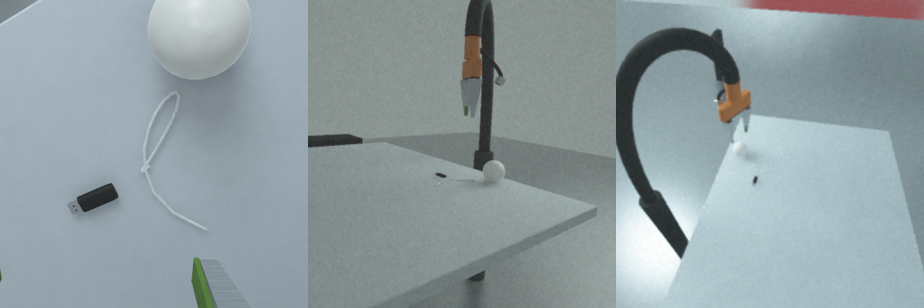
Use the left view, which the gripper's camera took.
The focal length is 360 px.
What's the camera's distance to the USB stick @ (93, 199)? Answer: Maybe 34.3 cm.
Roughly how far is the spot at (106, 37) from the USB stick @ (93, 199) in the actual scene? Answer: Roughly 15.0 cm in a straight line.
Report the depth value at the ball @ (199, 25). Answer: 23.2 cm.
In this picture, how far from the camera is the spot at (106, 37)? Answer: Roughly 29.7 cm from the viewpoint.
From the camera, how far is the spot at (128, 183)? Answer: That's 35.0 cm.
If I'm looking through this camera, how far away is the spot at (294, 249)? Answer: I'd say 39.8 cm.
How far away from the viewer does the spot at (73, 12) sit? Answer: It's 28.7 cm away.
